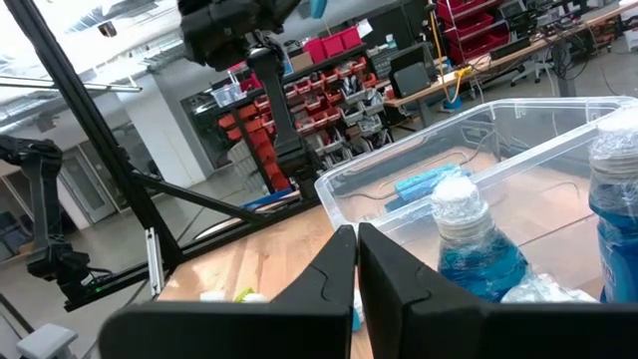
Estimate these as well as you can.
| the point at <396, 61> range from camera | 2352 mm |
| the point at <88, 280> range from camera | 771 mm |
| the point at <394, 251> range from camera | 81 mm |
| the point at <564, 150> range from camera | 235 mm |
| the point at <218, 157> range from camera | 4951 mm |
